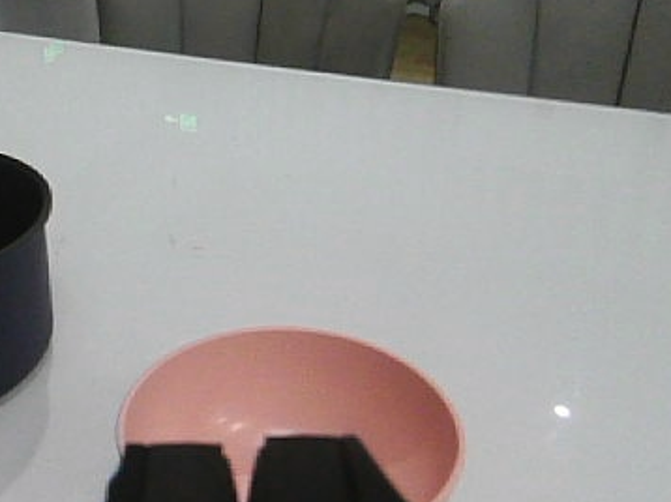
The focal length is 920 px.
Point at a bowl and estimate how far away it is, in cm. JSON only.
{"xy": [237, 390], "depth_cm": 41.4}
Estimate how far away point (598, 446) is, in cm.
44.0
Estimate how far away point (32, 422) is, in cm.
45.0
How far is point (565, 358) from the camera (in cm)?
50.2
